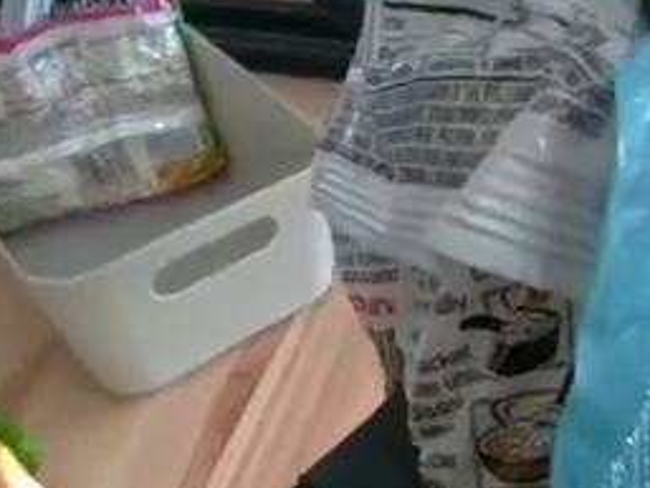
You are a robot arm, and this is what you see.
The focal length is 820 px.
Which of these is closer to the viewer: the spot at pixel [347, 319] or the spot at pixel [625, 46]? -> The spot at pixel [625, 46].
The spot at pixel [282, 312] is how far from the camera? -> About 40.5 centimeters.
Please report the distance between the lens and the spot at pixel [600, 236]. -> About 7.0 centimeters.
Is the spot at pixel [46, 461] more than 70 centimeters from where the picture was taken? -> No.
Let me check the distance from the spot at pixel [185, 67] to the spot at pixel [600, 236]. -> About 41.6 centimeters.
Hey, which is nearer the camera, the spot at pixel [603, 16] or the spot at pixel [185, 67]? -> The spot at pixel [603, 16].
